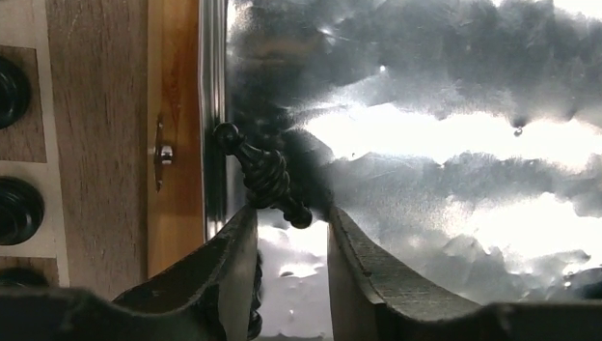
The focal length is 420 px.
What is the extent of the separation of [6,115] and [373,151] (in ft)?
0.351

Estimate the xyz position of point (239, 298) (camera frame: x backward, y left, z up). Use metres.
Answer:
(-0.086, 0.013, -0.026)

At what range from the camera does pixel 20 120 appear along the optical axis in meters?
0.108

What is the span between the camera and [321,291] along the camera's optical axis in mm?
166

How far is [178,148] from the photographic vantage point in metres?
0.139

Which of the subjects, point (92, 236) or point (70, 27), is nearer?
point (70, 27)

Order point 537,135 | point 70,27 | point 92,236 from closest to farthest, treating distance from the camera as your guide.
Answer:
point 70,27, point 92,236, point 537,135

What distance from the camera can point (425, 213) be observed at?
15.7cm

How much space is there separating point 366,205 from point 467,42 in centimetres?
6.5

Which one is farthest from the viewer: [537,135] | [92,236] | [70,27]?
[537,135]

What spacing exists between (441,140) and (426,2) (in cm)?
4.7

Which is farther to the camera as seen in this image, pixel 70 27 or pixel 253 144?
pixel 253 144

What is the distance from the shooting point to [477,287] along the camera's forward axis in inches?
6.92

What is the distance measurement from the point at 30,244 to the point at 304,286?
95 mm

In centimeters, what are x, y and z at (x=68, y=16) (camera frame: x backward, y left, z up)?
(-10.1, 5.7, 3.8)

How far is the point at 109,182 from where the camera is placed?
0.388 feet

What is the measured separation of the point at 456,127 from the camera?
14.6cm

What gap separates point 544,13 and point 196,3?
0.366 feet

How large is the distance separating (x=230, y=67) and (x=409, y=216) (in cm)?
8.5

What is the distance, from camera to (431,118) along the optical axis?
14.3 centimetres

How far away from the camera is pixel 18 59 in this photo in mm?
103

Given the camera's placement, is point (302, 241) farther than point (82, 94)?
Yes

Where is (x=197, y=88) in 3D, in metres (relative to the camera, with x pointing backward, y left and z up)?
(-0.130, 0.032, 0.026)
